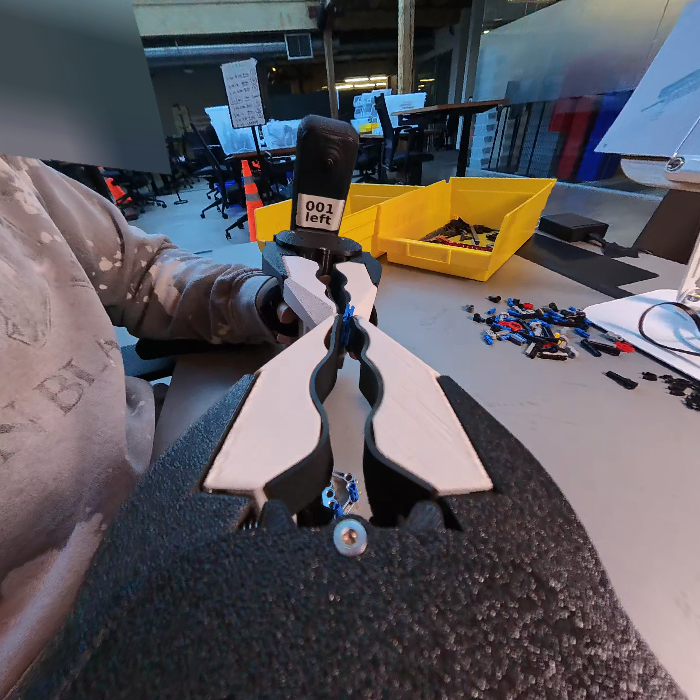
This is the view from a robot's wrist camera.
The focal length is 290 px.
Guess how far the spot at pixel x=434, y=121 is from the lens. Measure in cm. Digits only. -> 328.1
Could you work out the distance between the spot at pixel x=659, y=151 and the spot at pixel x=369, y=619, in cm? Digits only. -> 45.2
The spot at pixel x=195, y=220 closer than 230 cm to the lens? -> No
